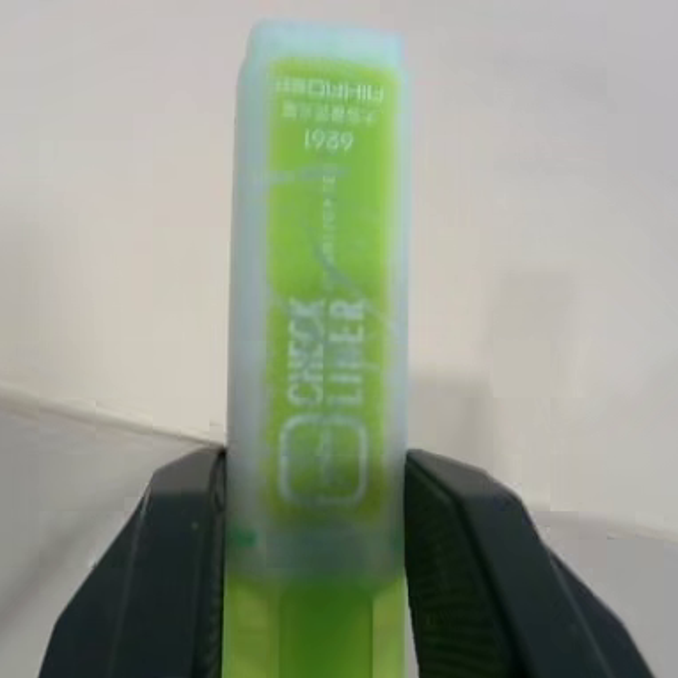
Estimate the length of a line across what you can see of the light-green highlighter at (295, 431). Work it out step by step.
Physical size ≈ 2.2 cm
Edge pixels: (227, 430), (403, 435)
Apparent size = √((403 − 227)² + (435 − 430)²) = 176 px
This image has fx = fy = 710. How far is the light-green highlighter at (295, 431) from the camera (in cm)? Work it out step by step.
Distance from the camera = focal length × physical size / apparent size = 710 × 2.2 / 176 = 8.9 cm
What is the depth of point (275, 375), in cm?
8.7
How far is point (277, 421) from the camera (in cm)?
8.7
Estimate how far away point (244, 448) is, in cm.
8.8
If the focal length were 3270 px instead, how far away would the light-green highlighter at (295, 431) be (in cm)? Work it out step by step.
Distance from the camera = focal length × physical size / apparent size = 3270 × 2.2 / 176 = 40.9 cm
